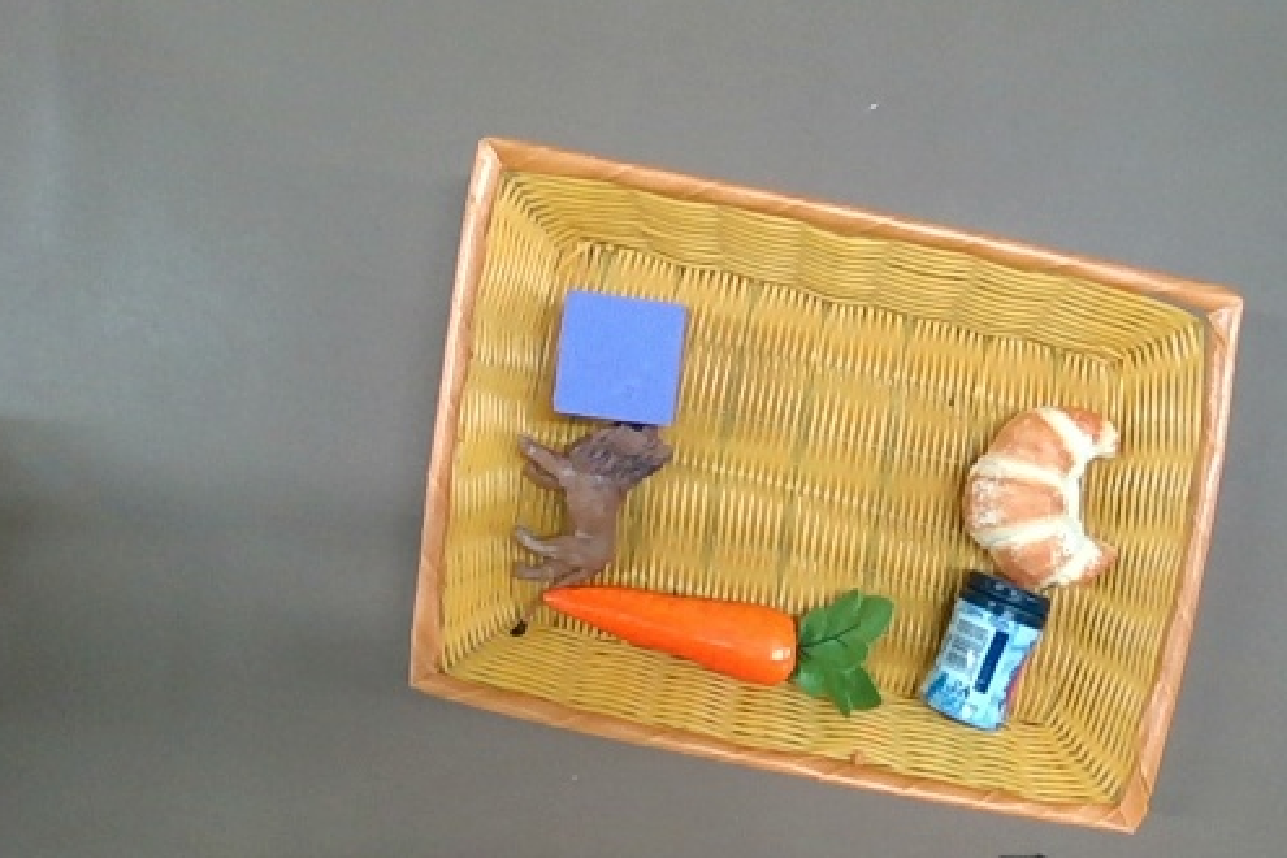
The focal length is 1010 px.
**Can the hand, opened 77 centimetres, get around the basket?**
Yes.

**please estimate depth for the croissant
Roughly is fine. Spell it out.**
Fifty-three centimetres.

